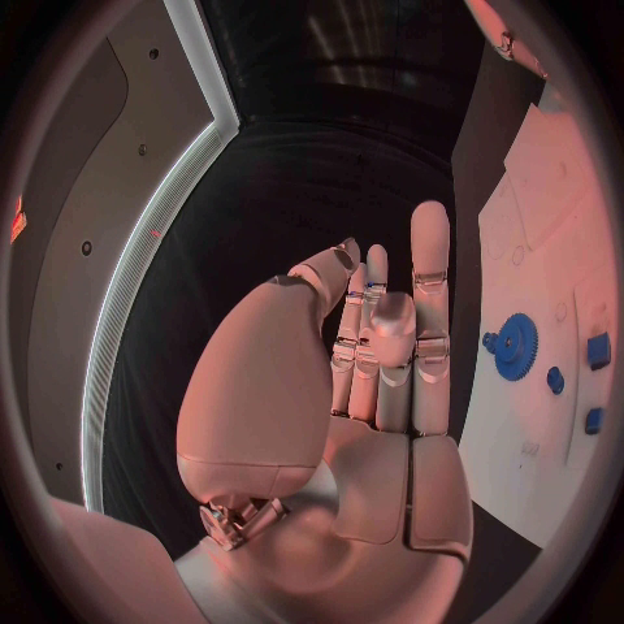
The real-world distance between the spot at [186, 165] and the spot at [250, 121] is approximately 572 mm.
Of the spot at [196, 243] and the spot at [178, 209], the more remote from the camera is the spot at [178, 209].
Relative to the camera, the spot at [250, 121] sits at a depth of 1054 mm.
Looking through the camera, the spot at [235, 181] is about 886 mm away.
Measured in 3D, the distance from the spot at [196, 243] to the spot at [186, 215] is 321 mm.
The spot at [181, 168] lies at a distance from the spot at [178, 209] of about 245 mm.
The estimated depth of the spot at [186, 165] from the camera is 912 mm.
